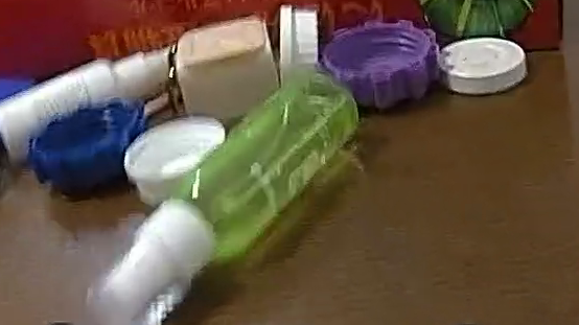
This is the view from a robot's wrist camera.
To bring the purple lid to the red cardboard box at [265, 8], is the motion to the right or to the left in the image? left
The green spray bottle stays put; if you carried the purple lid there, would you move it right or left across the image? left
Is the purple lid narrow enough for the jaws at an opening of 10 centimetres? yes
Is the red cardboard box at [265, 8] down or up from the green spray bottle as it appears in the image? up
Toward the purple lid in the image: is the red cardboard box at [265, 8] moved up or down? down
